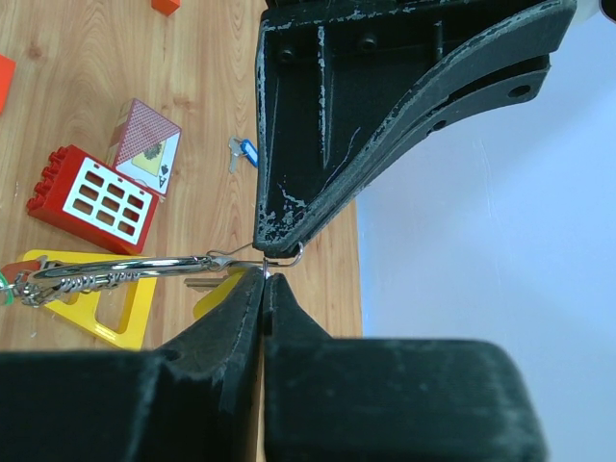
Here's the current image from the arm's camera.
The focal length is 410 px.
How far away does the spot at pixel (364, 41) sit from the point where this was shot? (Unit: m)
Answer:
0.142 meters
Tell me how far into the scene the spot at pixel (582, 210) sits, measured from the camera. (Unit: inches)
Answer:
24.5 inches
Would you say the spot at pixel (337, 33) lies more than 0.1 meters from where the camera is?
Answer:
yes
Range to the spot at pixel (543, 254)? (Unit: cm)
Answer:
63.9 centimeters
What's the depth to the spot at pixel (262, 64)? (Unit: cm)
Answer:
14.5 centimeters
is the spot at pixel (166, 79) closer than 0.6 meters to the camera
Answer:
yes
